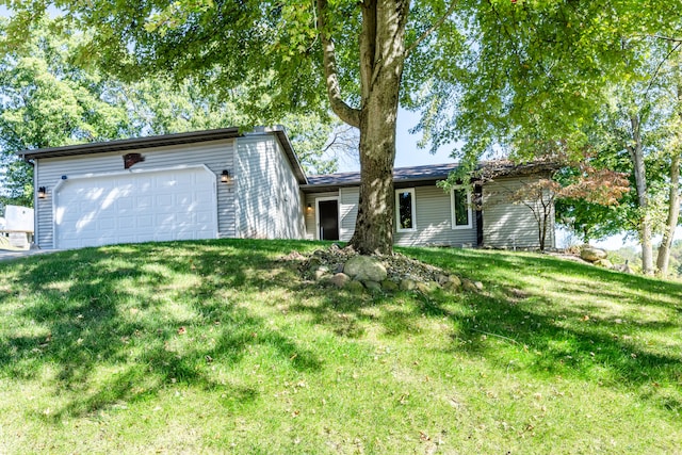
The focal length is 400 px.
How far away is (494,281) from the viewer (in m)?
5.83

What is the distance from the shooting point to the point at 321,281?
502 centimetres

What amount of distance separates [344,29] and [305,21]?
5303mm

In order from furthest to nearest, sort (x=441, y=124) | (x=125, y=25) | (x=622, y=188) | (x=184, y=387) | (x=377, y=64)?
1. (x=441, y=124)
2. (x=622, y=188)
3. (x=125, y=25)
4. (x=377, y=64)
5. (x=184, y=387)

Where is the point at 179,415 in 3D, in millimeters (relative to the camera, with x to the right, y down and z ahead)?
(-1079, 1253, 2641)

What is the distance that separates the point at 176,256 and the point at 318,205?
10548 mm

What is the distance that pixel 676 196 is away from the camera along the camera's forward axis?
14.7 metres

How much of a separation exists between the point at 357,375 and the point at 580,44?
7.21 metres

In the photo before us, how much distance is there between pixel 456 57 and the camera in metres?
9.61

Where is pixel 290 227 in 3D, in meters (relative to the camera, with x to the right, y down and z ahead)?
(-1.84, 0.00, 14.37)

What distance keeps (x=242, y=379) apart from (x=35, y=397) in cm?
140

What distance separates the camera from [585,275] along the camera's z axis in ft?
23.0

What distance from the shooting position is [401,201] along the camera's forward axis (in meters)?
15.1

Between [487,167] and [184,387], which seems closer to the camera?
[184,387]

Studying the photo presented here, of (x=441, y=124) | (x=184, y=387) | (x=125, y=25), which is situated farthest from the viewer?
(x=441, y=124)

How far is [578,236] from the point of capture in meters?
20.2

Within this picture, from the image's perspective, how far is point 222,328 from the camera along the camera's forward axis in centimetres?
375

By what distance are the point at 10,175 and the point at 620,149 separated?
31087 millimetres

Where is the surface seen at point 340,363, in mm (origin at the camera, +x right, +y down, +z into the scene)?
(-4, 1136, 3293)

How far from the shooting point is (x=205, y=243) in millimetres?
8000

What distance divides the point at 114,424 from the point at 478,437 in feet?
7.72

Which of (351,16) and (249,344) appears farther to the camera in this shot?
(351,16)
